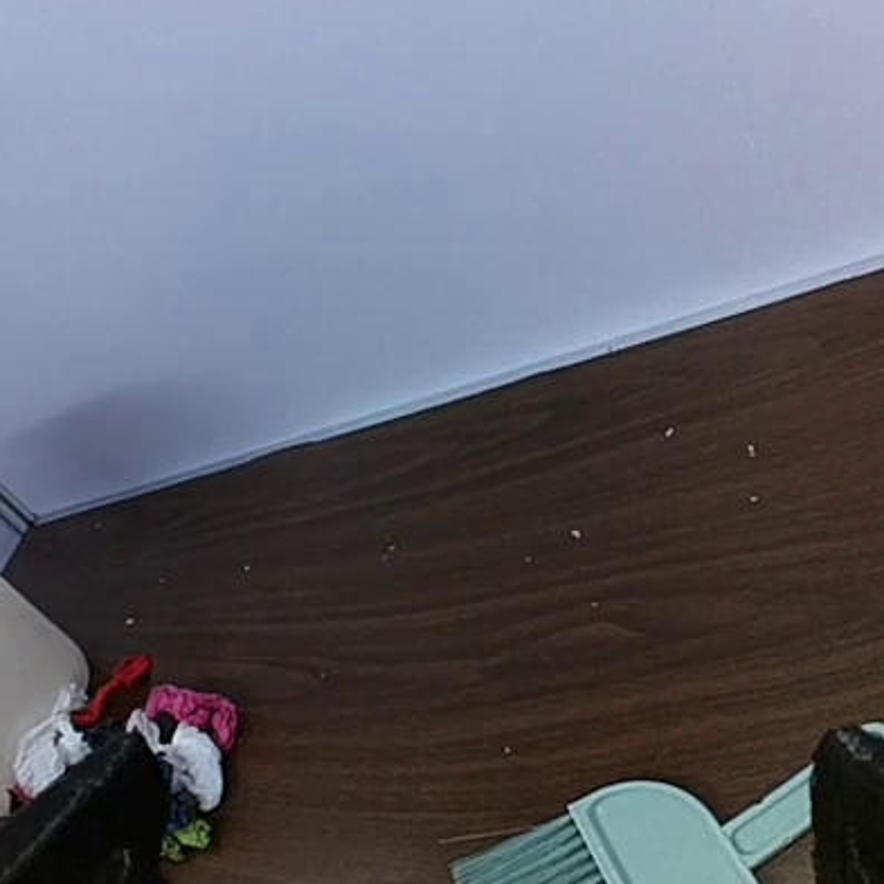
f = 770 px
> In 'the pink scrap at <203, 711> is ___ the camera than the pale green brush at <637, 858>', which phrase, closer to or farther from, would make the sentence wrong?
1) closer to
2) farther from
1)
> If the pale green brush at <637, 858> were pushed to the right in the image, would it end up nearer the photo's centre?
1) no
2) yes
1)
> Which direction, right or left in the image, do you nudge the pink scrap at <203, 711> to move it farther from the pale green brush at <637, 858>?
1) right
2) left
2)
